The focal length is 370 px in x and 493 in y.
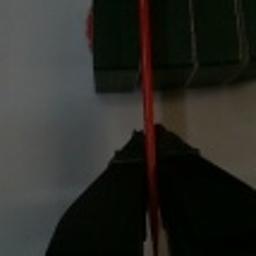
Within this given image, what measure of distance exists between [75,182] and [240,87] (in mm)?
90

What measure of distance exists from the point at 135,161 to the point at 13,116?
9.1cm

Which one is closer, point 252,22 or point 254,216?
point 254,216

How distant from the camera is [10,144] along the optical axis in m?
0.18

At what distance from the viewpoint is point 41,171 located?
178 millimetres

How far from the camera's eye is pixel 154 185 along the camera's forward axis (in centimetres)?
11.2

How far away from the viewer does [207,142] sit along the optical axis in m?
0.18

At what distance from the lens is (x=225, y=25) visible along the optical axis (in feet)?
0.49

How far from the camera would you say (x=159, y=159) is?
4.47 inches

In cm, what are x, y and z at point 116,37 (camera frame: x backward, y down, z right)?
(-14.9, -2.8, -0.5)

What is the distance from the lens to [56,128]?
18.0 centimetres

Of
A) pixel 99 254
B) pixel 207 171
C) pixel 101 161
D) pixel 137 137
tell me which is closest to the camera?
pixel 99 254

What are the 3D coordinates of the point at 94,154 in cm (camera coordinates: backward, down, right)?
(-18.0, 0.9, -1.6)

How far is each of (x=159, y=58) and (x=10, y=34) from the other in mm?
81

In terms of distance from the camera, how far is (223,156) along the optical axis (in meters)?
0.18

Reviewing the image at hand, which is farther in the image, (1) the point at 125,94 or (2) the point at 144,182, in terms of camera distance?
(1) the point at 125,94

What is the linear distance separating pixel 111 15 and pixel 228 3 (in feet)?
0.16

